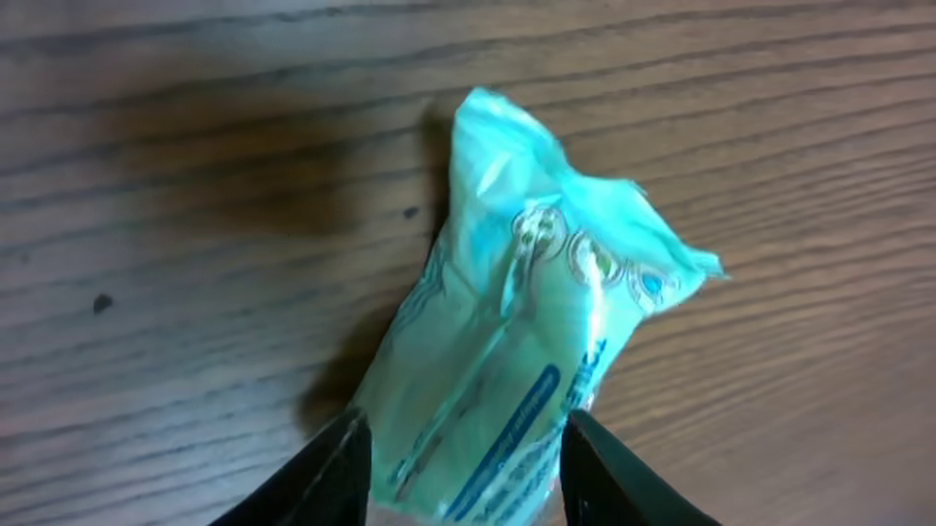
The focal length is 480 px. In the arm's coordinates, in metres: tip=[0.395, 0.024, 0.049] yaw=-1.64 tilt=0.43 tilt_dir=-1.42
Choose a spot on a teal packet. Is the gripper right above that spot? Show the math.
Teal packet: at (511, 322)
Going straight down, the gripper lands at: (406, 347)
Gap right in the picture ≈ 0.019 m
Gap up in the picture ≈ 0.014 m
Picture right, in the arm's axes = (cos(yaw), sin(yaw)) = (cos(-1.64), sin(-1.64)) = (-0.069, -0.998)
Picture up, in the arm's axes = (-sin(yaw), cos(yaw)) = (0.998, -0.069)
Move = gap right * picture right + gap up * picture up = 0.019 * (-0.069, -0.998) + 0.014 * (0.998, -0.069) = (0.013, -0.020) m
Target = tip + move = (0.395, 0.024) + (0.013, -0.020) = (0.408, 0.004) m
Length of the move = sqrt(0.013^2 + (-0.020)^2) = 0.024 m
Lined up (within 0.02 m)? 0.024 >= 0.02, so no
